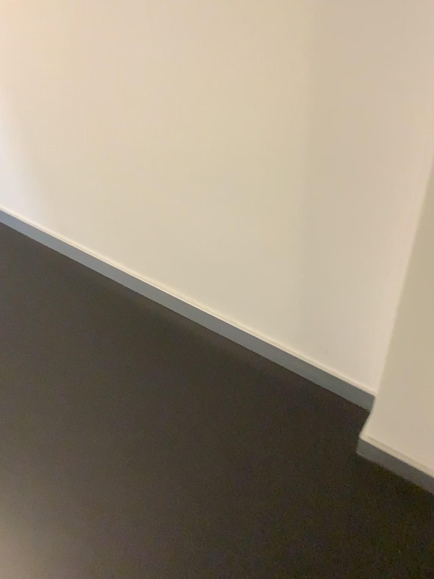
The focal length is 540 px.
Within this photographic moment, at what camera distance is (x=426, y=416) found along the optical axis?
3.69 feet

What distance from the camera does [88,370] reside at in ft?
5.34

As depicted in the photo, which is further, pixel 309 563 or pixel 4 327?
pixel 4 327

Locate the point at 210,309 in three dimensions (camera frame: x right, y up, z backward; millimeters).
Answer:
(-20, -60, -1616)

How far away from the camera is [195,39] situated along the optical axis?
102cm

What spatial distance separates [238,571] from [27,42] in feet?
4.43

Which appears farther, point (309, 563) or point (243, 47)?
point (309, 563)

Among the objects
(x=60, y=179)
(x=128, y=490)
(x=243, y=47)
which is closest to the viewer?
(x=243, y=47)

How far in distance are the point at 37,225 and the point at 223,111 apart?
1.11 metres

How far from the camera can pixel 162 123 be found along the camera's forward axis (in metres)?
1.23

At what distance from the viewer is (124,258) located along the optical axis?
174 centimetres

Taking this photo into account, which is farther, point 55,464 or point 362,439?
point 55,464

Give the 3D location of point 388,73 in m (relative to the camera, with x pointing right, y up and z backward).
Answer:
(0.27, 0.33, -0.83)

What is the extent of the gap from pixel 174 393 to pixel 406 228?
0.84 metres

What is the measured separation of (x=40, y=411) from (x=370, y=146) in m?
1.15

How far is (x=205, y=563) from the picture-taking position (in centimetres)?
123

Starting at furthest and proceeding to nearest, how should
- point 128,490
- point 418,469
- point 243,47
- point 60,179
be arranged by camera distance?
point 60,179 > point 128,490 > point 418,469 > point 243,47

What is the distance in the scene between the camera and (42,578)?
1.24 meters

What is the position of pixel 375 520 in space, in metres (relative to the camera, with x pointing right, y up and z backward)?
(0.37, -0.54, -1.26)

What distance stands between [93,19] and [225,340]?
926 millimetres

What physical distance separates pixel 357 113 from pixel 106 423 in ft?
3.43

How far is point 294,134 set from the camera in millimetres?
1015

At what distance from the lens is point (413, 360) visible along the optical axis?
3.40ft
